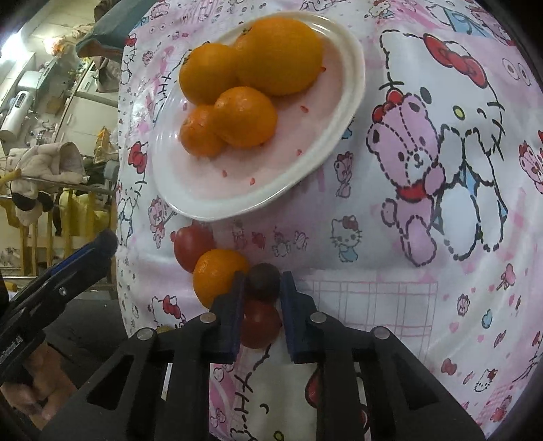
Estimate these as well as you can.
Relative to the camera, the point at (389,186) sits at a depth of 85mm.
Looking at the point at (166,128) and the point at (223,360), the camera sits closer to the point at (223,360).
In terms of distance to the camera, between the point at (114,311) and the point at (312,336) the larger belongs to the point at (114,311).
